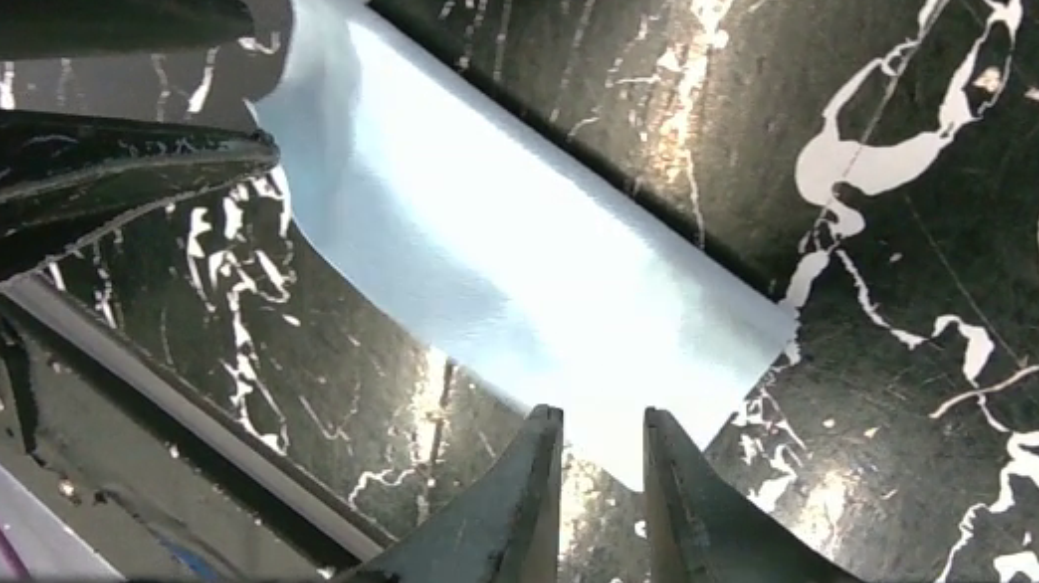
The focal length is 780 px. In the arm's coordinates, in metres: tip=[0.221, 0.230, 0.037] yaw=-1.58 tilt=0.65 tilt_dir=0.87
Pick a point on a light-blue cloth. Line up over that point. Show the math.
Light-blue cloth: at (472, 229)
Spot straight below the gripper: (662, 256)
Gap right in the picture ≈ -0.053 m
Gap up in the picture ≈ -0.006 m (as if seen from straight overhead; perspective puts the point's pixel above the landing spot)
Picture right, in the arm's axes = (cos(yaw), sin(yaw)) = (cos(-1.58), sin(-1.58)) = (-0.009, -1.000)
Picture up, in the arm's axes = (-sin(yaw), cos(yaw)) = (1.000, -0.009)
Move = gap right × picture right + gap up × picture up = -0.053 × (-0.009, -1.000) + (-0.006) × (1.000, -0.009) = (-0.006, 0.053) m
New position = tip + move = (0.221, 0.230) + (-0.006, 0.053) = (0.215, 0.283) m
Distance to move = √((-0.006)² + 0.053²) = 0.053 m
Lined up already (within 0.02 m)? 0.053 ≥ 0.02, so no
